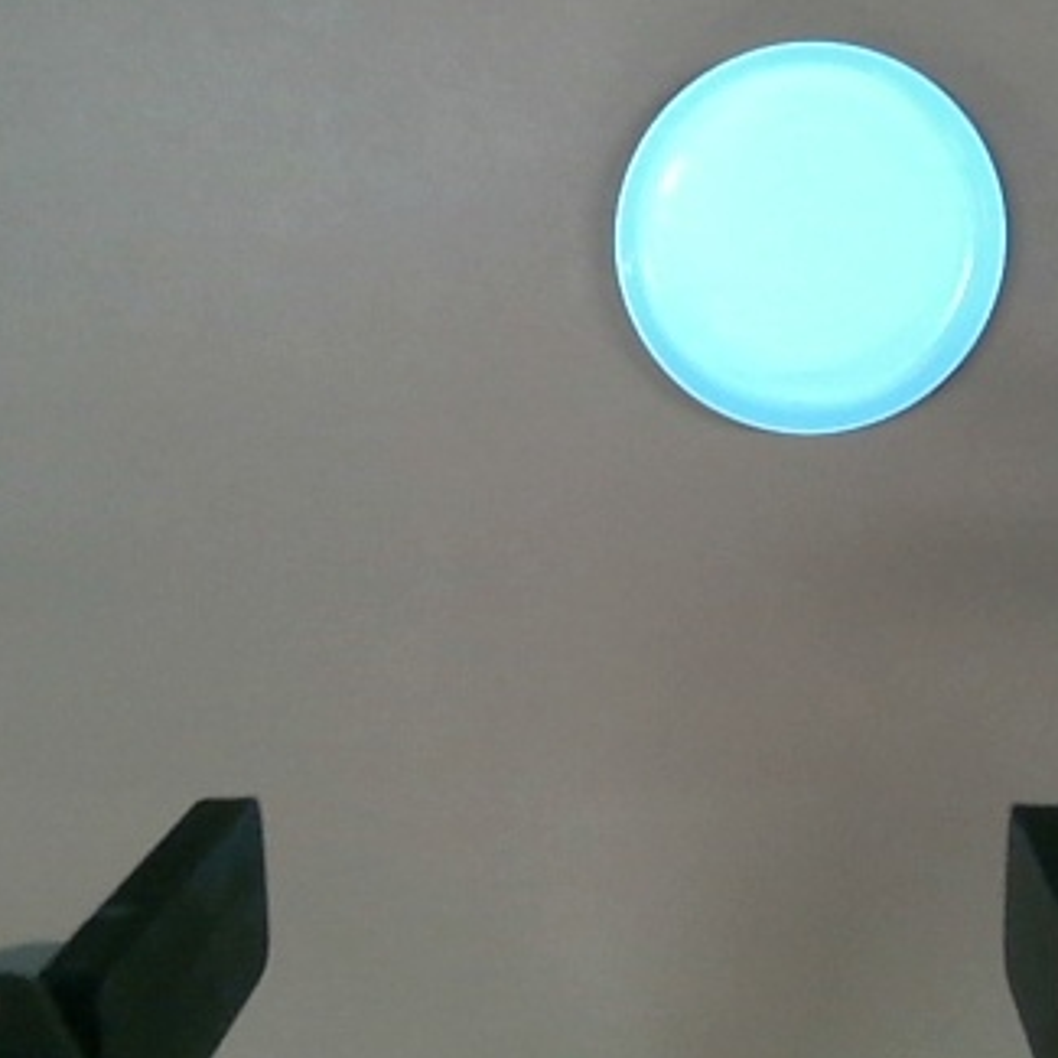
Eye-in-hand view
- I'm curious how wide the light blue plate is. Answer in cm.
- 18.5 centimetres or so.
